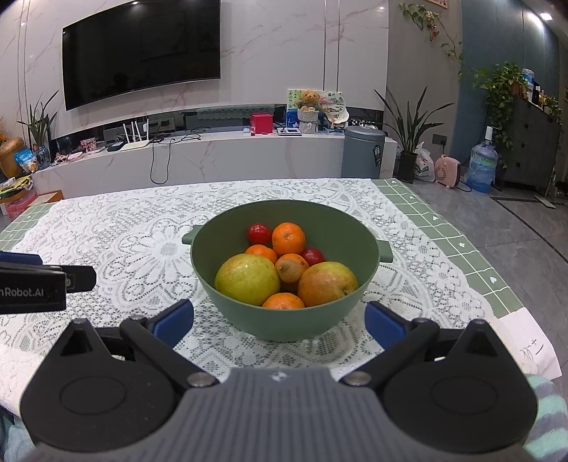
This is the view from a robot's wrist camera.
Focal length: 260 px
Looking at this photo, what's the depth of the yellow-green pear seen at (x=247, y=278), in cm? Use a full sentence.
The depth of the yellow-green pear seen at (x=247, y=278) is 26.2 cm.

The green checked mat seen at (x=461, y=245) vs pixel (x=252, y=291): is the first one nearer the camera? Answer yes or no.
no

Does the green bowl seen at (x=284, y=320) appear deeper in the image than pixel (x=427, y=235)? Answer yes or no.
no

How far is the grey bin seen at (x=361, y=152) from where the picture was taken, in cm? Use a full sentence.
The camera sees the grey bin seen at (x=361, y=152) at a depth of 142.3 cm.

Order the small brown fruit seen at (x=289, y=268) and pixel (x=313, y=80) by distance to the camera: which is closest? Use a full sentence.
Checking the small brown fruit seen at (x=289, y=268) against pixel (x=313, y=80), the one with less depth is the small brown fruit seen at (x=289, y=268).

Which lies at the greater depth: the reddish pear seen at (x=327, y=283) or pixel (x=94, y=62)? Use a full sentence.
Of the reddish pear seen at (x=327, y=283) and pixel (x=94, y=62), the one with the larger depth is pixel (x=94, y=62).

